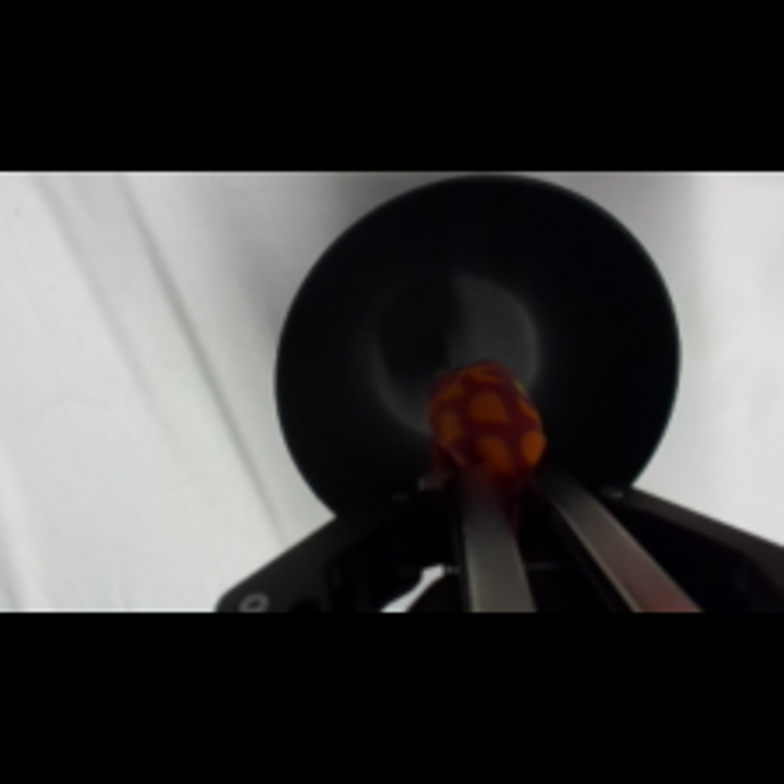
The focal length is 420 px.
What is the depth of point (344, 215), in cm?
22.3
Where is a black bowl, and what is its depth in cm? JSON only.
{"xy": [533, 278], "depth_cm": 22.1}
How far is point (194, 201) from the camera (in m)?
0.219
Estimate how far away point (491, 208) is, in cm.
18.5
